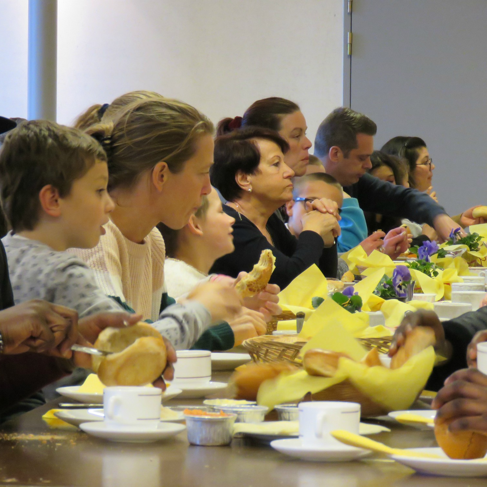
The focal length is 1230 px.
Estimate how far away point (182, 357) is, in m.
2.025
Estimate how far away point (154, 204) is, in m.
2.936
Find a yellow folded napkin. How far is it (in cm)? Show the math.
Position in the image: (357, 373)
Opposite edges: (261, 385), (431, 370)
Size in the image = sqrt((431 - 261)^2 + (385 - 370)^2) = 171 px
Physical size ≈ 24.8 cm
Distance = focal length * physical size / size in the image = 1230 * 24.8 / 171 = 178.4 cm
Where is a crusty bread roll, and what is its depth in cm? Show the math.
Position in the image: (130, 355)
Opposite edges: (92, 364), (166, 347)
Size in the image = sqrt((166 - 92)^2 + (364 - 347)^2) = 76 px
Physical size ≈ 11.4 cm
Distance = focal length * physical size / size in the image = 1230 * 11.4 / 76 = 184.5 cm
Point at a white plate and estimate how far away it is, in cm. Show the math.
Position in the image: (99, 415)
Opposite edges: (54, 414), (183, 418)
Size in the image = sqrt((183 - 54)^2 + (418 - 414)^2) = 129 px
Physical size ≈ 18.7 cm
Distance = focal length * physical size / size in the image = 1230 * 18.7 / 129 = 178.3 cm
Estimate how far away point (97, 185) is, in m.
2.633
